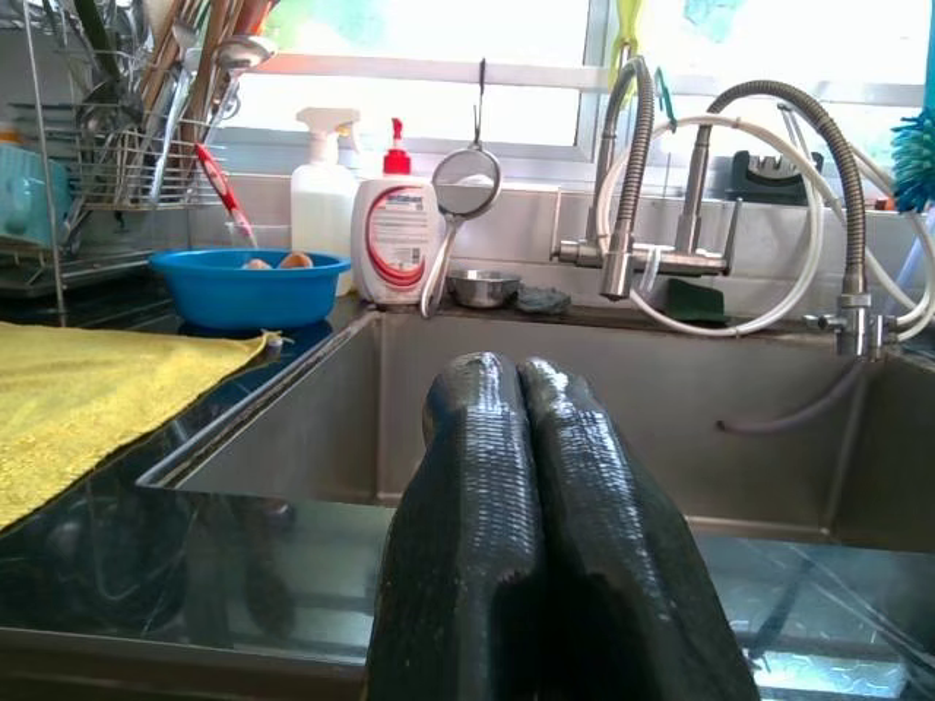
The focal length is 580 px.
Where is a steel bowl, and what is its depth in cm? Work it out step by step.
Position in the image: (475, 288)
Edges: (449, 289), (517, 289)
Apparent size = 517 - 449 = 68 px
Actual size ≈ 7.6 cm
Distance = focal length · actual size / apparent size = 580 · 7.6 / 68 = 64.8 cm
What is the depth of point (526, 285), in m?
0.676
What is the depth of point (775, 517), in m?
0.660
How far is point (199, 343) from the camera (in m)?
0.423
